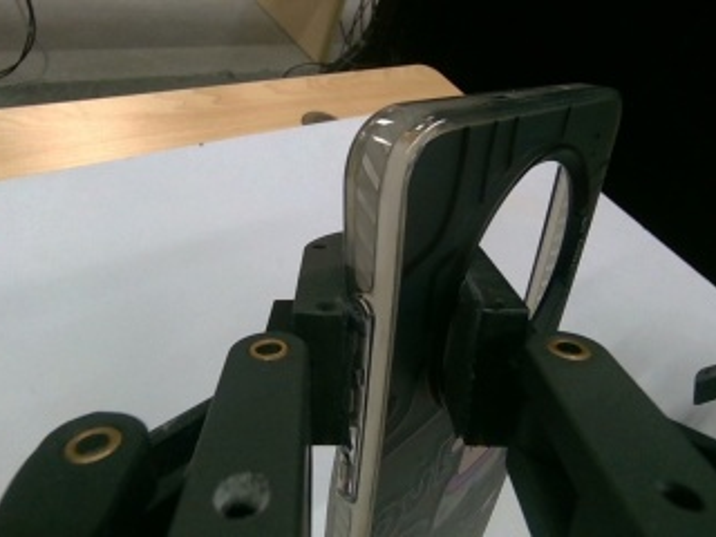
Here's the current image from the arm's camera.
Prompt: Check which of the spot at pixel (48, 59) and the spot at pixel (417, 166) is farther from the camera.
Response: the spot at pixel (48, 59)

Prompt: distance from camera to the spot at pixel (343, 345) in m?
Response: about 0.082 m

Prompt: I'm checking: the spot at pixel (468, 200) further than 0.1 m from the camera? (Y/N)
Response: N

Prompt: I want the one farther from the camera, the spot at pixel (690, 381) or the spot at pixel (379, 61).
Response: the spot at pixel (379, 61)

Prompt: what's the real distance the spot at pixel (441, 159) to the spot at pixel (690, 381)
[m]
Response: about 0.435 m

